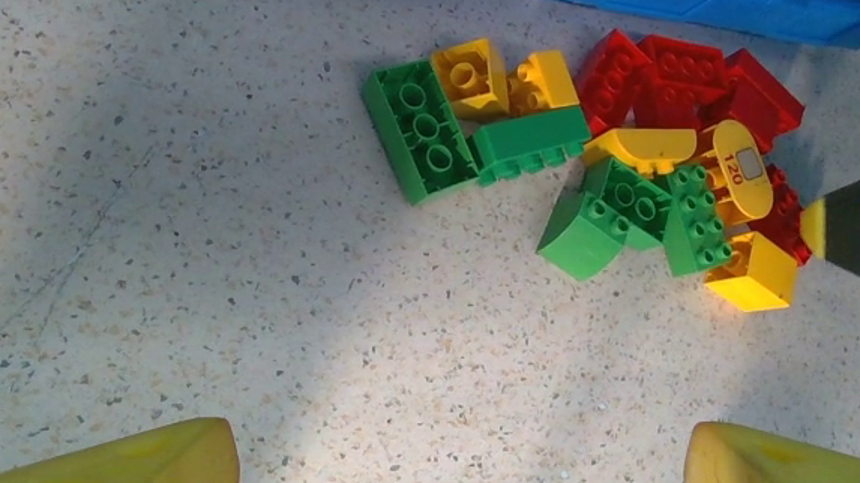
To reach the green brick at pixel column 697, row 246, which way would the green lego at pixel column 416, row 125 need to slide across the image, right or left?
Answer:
right
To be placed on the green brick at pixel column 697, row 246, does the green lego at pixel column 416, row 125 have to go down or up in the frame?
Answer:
down
